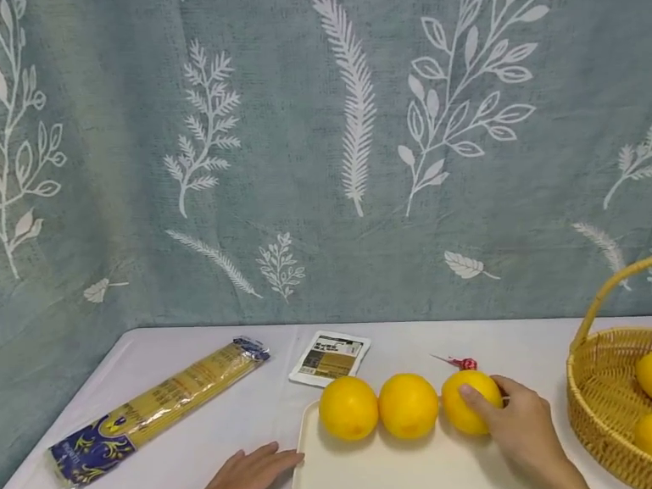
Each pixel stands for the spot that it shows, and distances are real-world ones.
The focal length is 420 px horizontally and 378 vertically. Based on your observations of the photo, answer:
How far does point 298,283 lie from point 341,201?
179 millimetres

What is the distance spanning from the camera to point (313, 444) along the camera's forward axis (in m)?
0.52

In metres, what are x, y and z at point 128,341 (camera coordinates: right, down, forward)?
(-0.333, 0.185, 0.736)

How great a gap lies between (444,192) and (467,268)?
0.512 feet

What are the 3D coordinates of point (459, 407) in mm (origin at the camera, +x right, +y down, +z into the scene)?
(163, 220, 488)

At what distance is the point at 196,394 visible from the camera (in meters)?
0.59

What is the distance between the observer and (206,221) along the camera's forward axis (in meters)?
0.65

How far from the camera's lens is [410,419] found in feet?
1.58

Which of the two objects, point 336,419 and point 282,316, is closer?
point 336,419

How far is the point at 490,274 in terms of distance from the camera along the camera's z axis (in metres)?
0.66

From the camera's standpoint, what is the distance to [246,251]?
670 mm

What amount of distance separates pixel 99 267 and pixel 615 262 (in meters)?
0.80

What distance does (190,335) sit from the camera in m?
0.73

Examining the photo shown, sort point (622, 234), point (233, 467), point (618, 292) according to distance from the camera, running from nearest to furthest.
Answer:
1. point (233, 467)
2. point (622, 234)
3. point (618, 292)

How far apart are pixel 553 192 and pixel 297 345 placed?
0.47m

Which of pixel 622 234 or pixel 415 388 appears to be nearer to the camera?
pixel 415 388

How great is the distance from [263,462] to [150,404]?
0.19 m

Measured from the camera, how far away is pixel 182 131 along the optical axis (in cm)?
57.7

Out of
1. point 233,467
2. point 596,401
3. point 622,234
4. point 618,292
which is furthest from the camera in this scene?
point 618,292

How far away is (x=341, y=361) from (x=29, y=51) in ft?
1.89

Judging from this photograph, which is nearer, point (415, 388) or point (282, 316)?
point (415, 388)

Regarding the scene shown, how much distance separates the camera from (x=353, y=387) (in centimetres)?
53.2

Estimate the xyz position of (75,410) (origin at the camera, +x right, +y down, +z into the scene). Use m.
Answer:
(-0.350, 0.259, 0.611)
